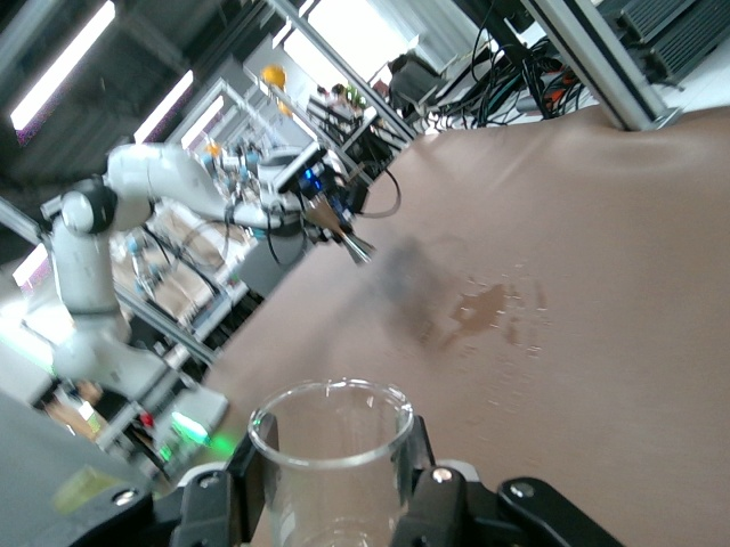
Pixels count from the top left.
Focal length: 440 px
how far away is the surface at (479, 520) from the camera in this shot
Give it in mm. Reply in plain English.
Estimated at 105 mm.
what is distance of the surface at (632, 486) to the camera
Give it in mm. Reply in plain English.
Close to 282 mm.
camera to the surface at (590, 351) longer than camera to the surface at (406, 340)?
nope
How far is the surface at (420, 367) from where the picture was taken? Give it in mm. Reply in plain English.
569 mm, roughly.
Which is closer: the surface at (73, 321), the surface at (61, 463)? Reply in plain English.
The surface at (73, 321) is nearer.
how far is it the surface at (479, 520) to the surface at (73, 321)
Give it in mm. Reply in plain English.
About 1092 mm apart.
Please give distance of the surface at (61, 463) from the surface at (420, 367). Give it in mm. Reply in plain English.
Around 1697 mm, point to point.
